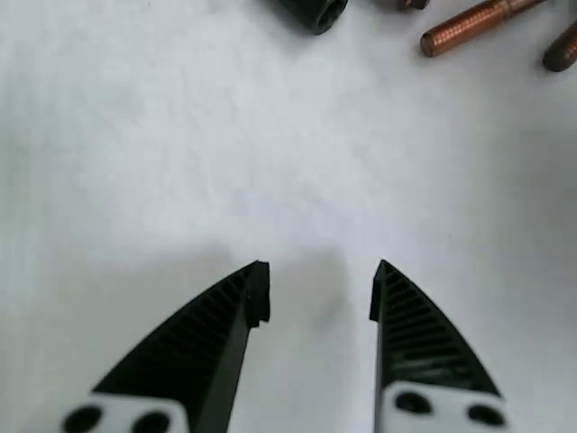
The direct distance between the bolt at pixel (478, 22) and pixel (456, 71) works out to 17 mm.
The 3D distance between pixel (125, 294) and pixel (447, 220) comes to 113 mm.
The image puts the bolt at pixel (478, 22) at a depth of 140 mm.
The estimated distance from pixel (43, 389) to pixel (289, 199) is 106 mm.
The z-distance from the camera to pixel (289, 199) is 143 mm.
